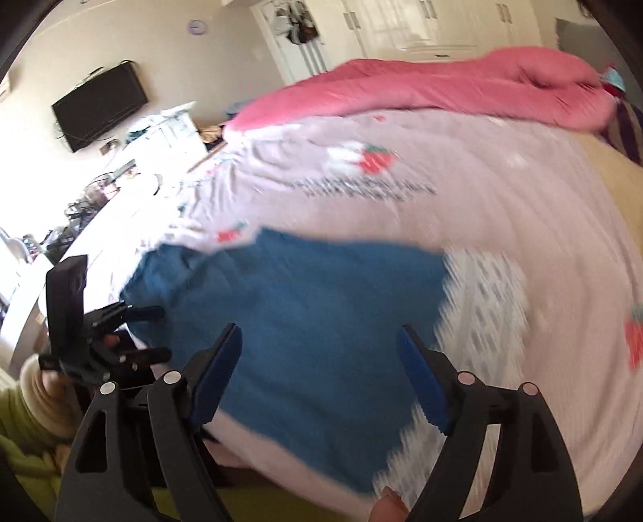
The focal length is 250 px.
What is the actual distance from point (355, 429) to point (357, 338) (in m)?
0.068

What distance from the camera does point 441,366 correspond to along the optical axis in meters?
0.075

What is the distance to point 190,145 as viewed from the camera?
5.126ft

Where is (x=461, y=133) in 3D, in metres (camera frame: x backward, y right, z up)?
(-0.373, 0.280, 0.256)

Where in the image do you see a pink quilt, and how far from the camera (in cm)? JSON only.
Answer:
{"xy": [442, 88], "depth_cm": 47.2}

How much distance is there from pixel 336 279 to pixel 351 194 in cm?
17.8

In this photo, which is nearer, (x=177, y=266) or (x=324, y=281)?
(x=324, y=281)

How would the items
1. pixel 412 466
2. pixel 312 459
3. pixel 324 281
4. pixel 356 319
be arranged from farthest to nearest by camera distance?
pixel 324 281 > pixel 356 319 > pixel 312 459 > pixel 412 466

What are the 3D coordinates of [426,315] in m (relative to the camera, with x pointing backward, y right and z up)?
(-0.165, 0.078, -0.037)

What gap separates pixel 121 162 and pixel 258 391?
1.863m

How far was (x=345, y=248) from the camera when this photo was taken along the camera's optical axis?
0.786 feet

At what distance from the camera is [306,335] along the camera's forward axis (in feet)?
0.630

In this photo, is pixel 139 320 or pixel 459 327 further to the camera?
pixel 139 320

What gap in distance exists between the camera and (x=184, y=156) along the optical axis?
154.3 cm

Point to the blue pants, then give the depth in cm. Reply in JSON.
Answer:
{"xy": [297, 341], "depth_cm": 19.0}

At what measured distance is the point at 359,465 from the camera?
0.120 m

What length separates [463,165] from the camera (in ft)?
1.013

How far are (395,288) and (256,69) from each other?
11.170 feet

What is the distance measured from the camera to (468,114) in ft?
1.392

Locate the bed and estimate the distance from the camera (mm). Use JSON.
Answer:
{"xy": [502, 209], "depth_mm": 226}
